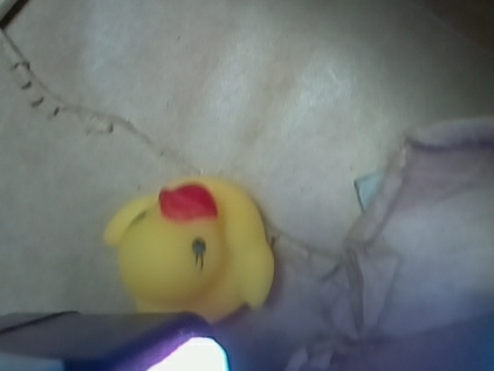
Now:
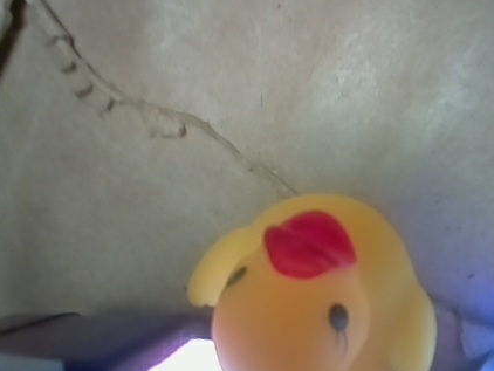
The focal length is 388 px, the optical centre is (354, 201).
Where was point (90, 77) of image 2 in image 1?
[41, 91]
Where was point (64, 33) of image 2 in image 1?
[23, 60]
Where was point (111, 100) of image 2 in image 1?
[57, 107]
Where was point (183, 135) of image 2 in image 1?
[110, 131]
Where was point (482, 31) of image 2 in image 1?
[319, 52]
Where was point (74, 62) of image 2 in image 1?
[29, 81]
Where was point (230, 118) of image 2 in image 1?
[144, 118]
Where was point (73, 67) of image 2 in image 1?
[29, 84]
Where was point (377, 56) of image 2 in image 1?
[247, 71]
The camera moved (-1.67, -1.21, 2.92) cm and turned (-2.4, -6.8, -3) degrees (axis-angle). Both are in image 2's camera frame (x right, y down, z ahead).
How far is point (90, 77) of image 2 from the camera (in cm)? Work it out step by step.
Match in image 1: (41, 91)
Lens distortion: too large to triangulate
Depth by eye ≈ 6.6 cm
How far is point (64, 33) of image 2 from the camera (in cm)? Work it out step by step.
Match in image 1: (23, 60)
Lens distortion: too large to triangulate
Depth by eye ≈ 6.6 cm
